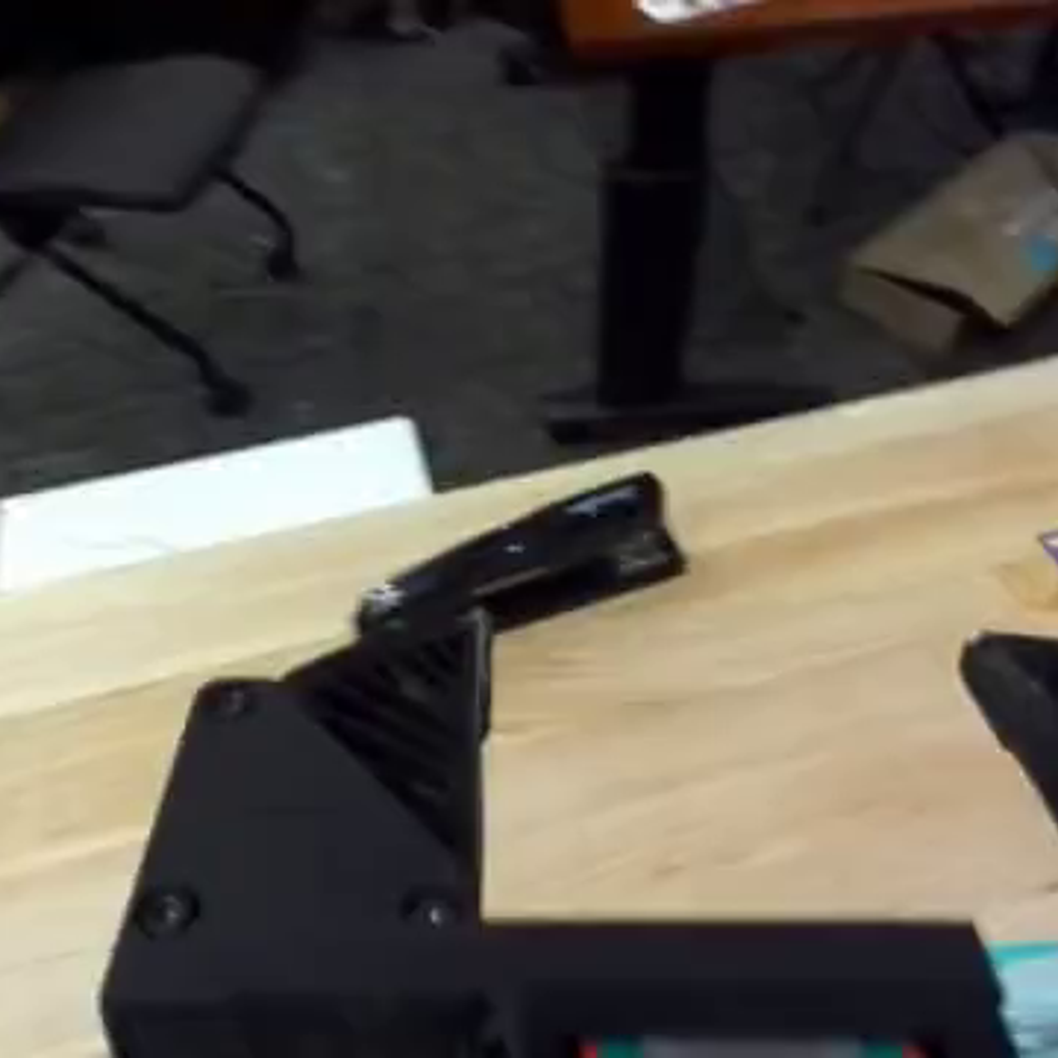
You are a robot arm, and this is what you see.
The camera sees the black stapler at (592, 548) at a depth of 56.1 cm.
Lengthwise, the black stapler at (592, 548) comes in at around 17.0 cm.
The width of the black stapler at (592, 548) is 5.5 cm.
